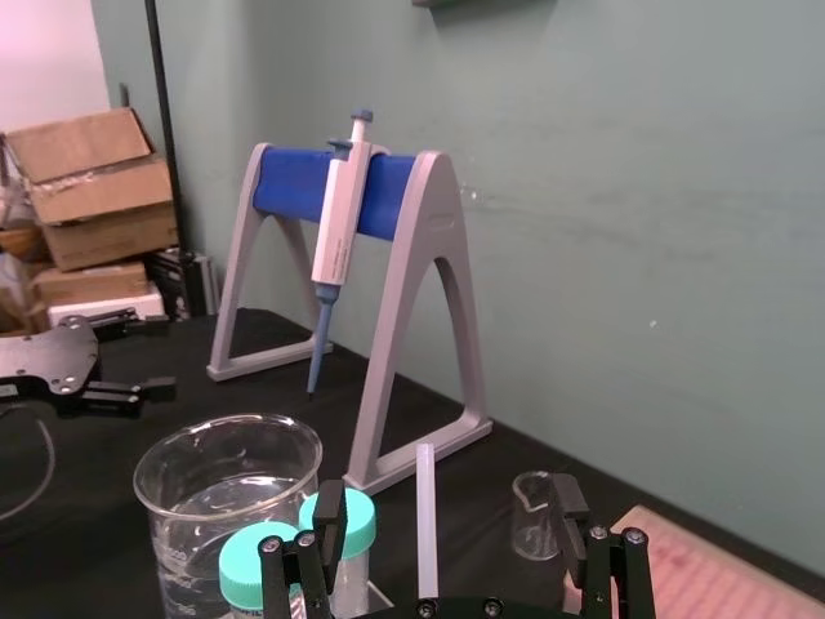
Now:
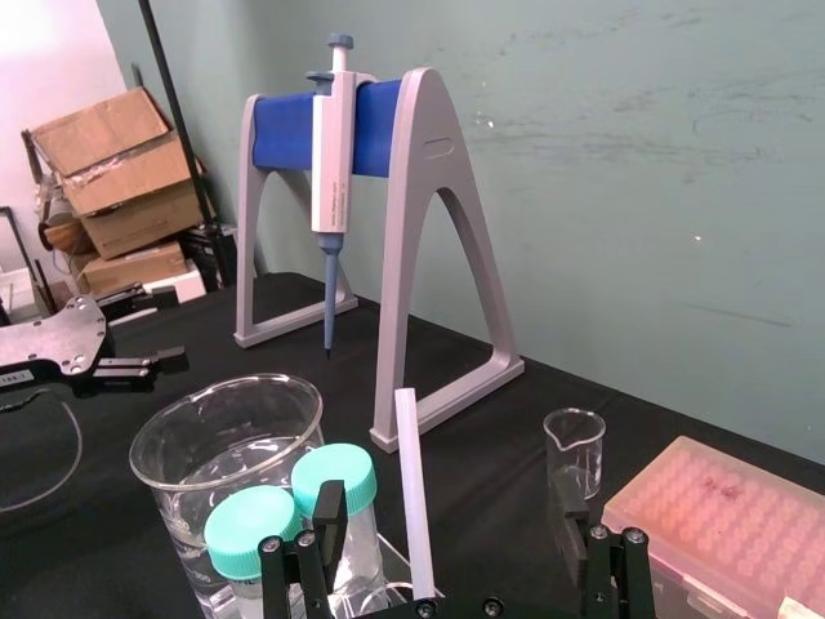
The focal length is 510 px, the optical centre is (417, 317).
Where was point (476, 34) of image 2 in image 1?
[469, 113]
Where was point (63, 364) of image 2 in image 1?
[53, 382]
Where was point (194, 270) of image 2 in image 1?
[155, 292]
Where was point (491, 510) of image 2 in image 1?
[458, 563]
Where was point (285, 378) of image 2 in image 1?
[289, 421]
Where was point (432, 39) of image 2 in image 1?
[428, 111]
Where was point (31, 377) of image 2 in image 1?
[15, 392]
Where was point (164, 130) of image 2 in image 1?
[146, 152]
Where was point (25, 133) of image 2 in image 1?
[1, 135]
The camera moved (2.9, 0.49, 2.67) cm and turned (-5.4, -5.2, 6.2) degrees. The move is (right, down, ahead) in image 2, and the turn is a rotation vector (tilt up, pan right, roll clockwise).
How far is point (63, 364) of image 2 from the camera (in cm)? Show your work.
Match in image 1: (53, 382)
Lens distortion: small
Without the rotation = (53, 382) rotated by (5.4, 5.2, -6.2) degrees = (128, 365)
Disparity in x = 128 - 63 = 65 px
Pixels from centre = 128 - 417 = -289 px
Depth = (focal length · move right - pixels from centre · move ahead) / disparity = (510 · 2.9 - (-289) · 2.67) / 65 = (1479 - (-771.63)) / 65 = 2250.63 / 65 = 34.6 cm
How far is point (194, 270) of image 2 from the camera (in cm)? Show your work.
Match in image 1: (155, 292)
Lens distortion: small
Without the rotation = (155, 292) rotated by (5.4, 5.2, -6.2) degrees = (206, 271)
Disparity in x = 206 - 194 = 12 px
Pixels from centre = 206 - 417 = -211 px
Depth = (focal length · move right - pixels from centre · move ahead) / disparity = (510 · 2.9 - (-211) · 2.67) / 12 = (1479 - (-563.37)) / 12 = 2042.37 / 12 = 170.2 cm
